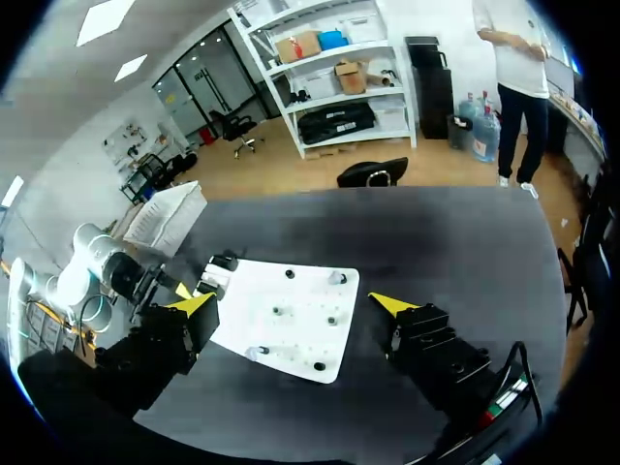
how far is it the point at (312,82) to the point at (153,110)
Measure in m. 4.081
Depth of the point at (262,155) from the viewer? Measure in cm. 257.3
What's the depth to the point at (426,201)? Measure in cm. 30.5
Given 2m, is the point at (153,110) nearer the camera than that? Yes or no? No.
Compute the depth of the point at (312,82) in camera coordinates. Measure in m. 1.428
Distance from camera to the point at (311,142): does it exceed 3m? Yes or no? No.
